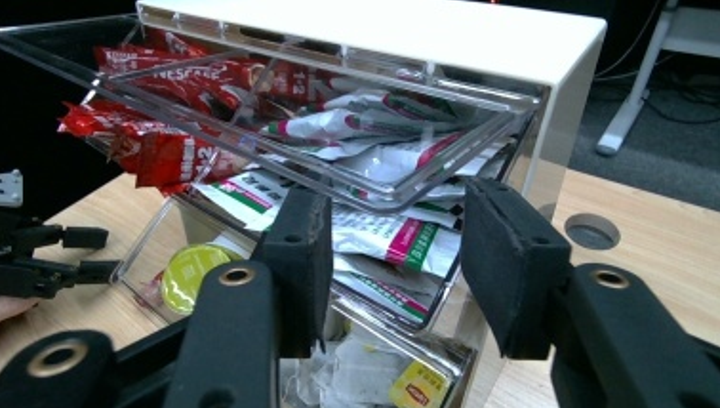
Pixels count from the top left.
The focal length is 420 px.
Is the spot at column 460, row 65 in front of the spot at column 189, row 84, as seen from the camera? True or false?

True.

The spot at column 581, row 149: less than 2 meters from camera? True or false?

True.

How far does the spot at column 637, row 86 lie from the point of view of this shot? I need it in m.

1.550 meters.

What is the distance between the camera and the spot at column 667, row 115? I need it in m.

1.581 meters.

Which one's further back, the spot at column 180, row 65 or the spot at column 442, row 23?

The spot at column 180, row 65.

How far is the spot at column 189, row 84 to the spot at column 637, row 86? I need it in m.

1.806 meters.

